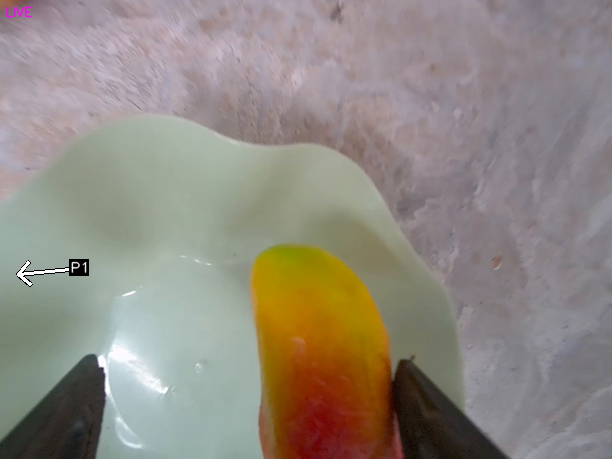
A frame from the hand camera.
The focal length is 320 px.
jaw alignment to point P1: 9.2 cm left, 0.6 cm up
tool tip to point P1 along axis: 3.5 cm
